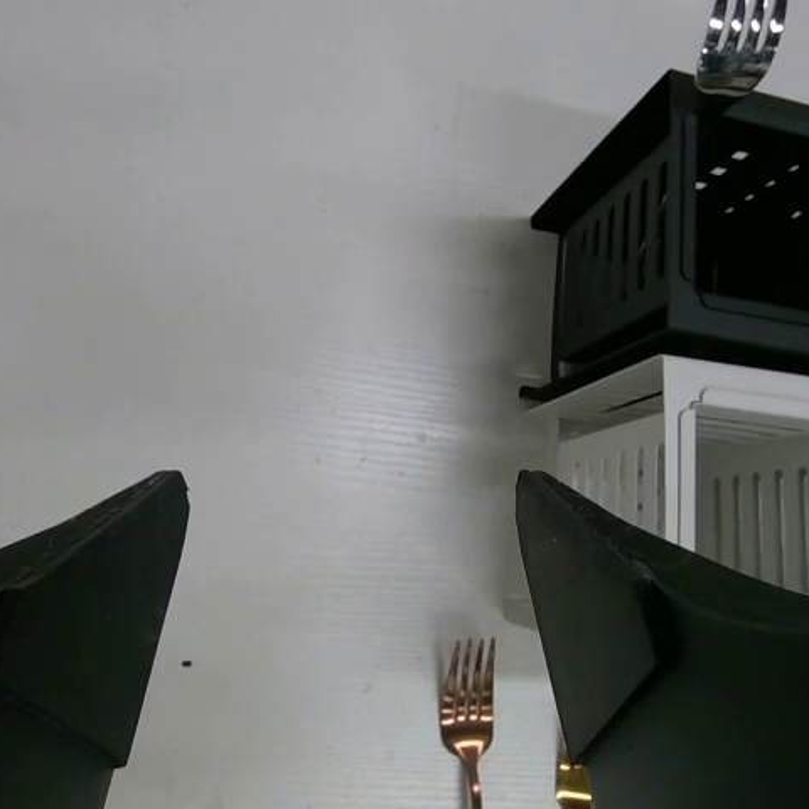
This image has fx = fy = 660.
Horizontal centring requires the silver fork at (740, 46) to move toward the left.
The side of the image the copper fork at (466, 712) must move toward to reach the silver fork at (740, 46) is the right.
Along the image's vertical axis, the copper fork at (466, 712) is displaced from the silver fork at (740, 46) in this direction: down.
